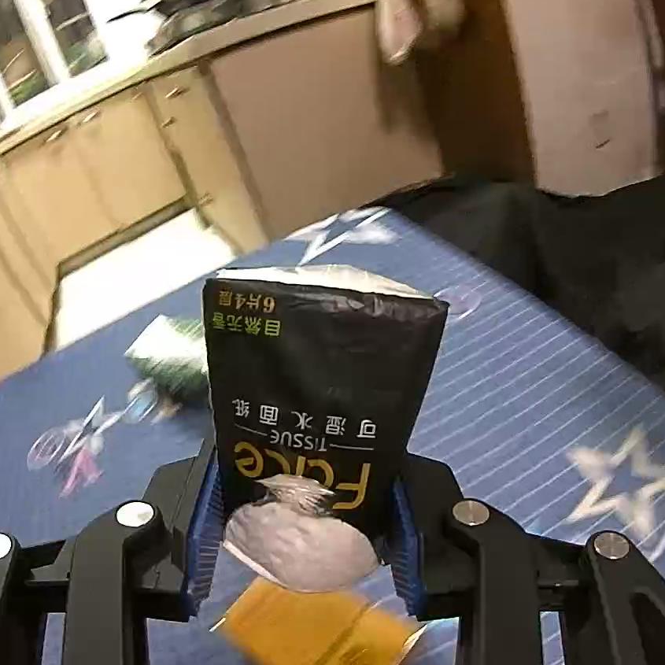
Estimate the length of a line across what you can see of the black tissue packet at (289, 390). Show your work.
Real size ≈ 3.9 cm
Opposite edges: (209, 378), (418, 410)
Apparent size = √((418 - 209)² + (410 - 378)²) = 211 px
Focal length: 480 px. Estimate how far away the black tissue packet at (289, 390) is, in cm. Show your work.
Distance from the camera = focal length × real size / apparent size = 480 × 3.9 / 211 = 8.9 cm
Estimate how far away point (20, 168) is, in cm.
203.7
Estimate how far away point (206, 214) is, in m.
2.023
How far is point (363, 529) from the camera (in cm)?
8.6
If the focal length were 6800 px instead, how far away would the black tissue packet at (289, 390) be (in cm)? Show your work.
Distance from the camera = focal length × real size / apparent size = 6800 × 3.9 / 211 = 125.7 cm
